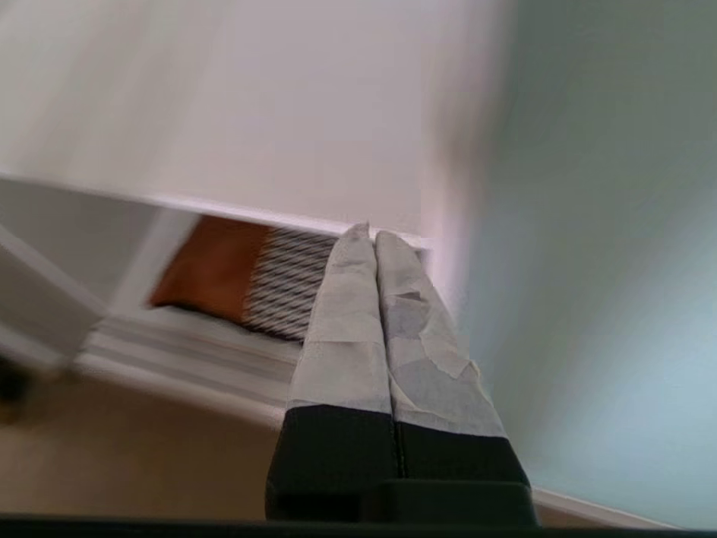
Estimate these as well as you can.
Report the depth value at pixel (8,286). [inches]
28.5
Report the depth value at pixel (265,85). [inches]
19.1
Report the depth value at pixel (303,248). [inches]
31.3
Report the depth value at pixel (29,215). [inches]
28.0
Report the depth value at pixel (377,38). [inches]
19.8
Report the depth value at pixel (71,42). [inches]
22.1
